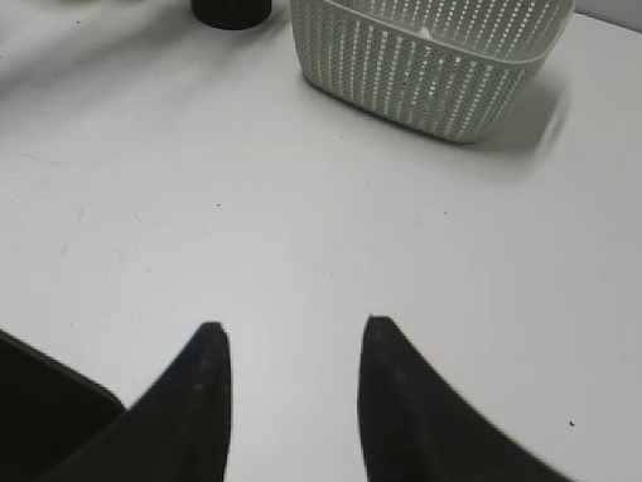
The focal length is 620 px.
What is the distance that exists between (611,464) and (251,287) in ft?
0.755

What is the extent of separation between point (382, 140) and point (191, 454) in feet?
1.437

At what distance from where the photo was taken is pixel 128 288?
391mm

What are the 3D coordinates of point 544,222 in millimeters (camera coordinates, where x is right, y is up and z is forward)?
(162, 13, 457)

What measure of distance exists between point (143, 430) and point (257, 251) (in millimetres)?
338

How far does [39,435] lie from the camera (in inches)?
40.51

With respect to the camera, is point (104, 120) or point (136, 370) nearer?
point (136, 370)

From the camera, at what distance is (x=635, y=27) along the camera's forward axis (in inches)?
24.96

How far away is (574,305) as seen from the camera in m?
0.412

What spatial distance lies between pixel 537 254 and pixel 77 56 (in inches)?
16.01

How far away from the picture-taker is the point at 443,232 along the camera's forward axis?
17.38 inches

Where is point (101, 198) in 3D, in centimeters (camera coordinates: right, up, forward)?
(-15.5, 3.0, 43.4)

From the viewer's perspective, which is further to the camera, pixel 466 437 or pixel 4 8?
pixel 4 8

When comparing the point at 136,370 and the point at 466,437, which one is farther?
the point at 136,370

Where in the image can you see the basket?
(429, 35)

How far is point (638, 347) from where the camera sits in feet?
1.302

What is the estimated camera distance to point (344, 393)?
35.9cm

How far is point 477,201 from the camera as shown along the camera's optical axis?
18.28 inches
